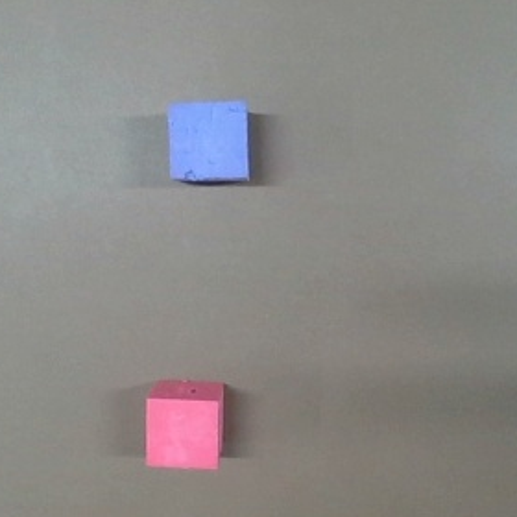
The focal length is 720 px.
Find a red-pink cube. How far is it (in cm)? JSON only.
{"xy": [185, 423], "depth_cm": 59.0}
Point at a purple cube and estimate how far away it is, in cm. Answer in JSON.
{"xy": [207, 143], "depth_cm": 56.3}
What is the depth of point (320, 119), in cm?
61.2
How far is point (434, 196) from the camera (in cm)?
61.8
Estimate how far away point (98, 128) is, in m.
0.618
